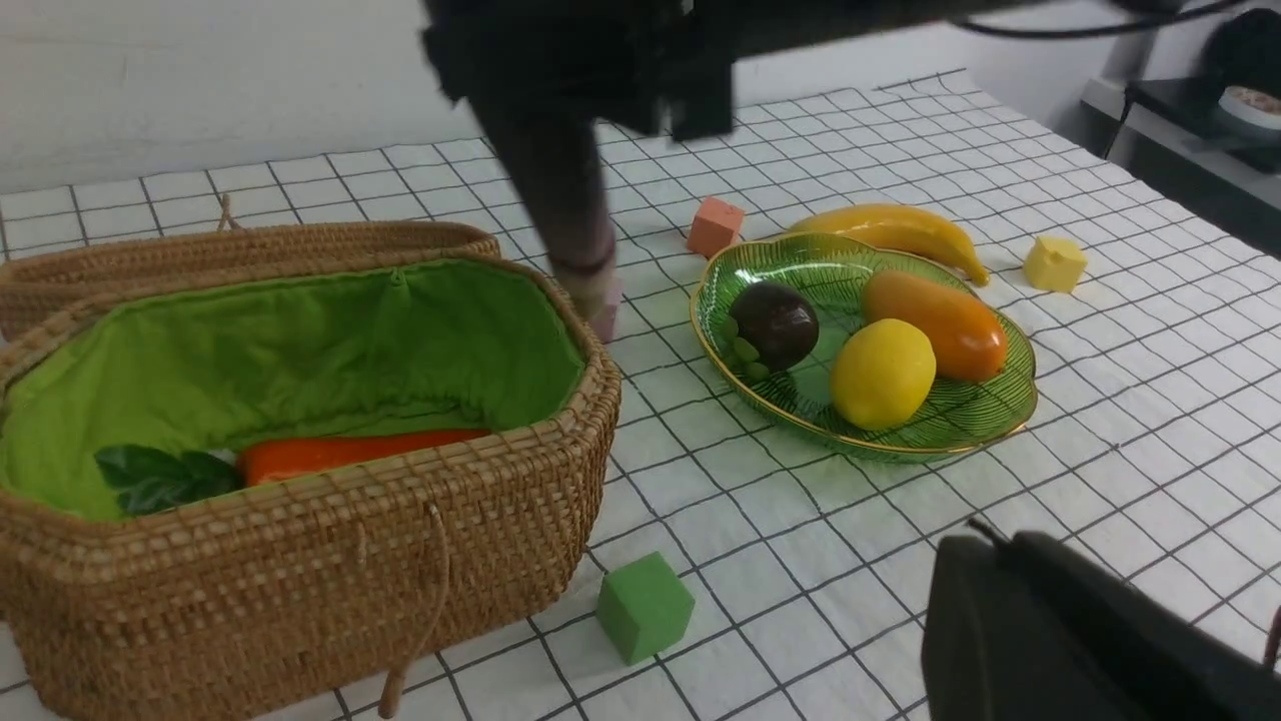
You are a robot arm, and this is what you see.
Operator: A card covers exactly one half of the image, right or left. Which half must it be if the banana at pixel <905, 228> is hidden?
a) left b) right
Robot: b)
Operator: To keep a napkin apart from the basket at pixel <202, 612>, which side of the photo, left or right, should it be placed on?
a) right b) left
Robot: a)
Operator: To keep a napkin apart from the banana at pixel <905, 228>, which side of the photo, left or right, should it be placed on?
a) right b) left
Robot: b)
